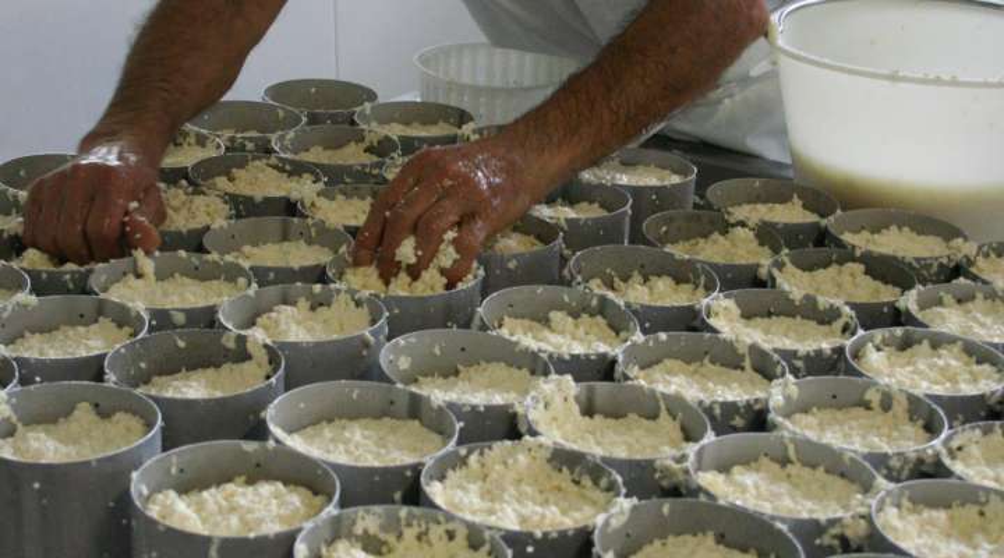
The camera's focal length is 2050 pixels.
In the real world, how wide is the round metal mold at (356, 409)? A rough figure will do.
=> 0.1 m
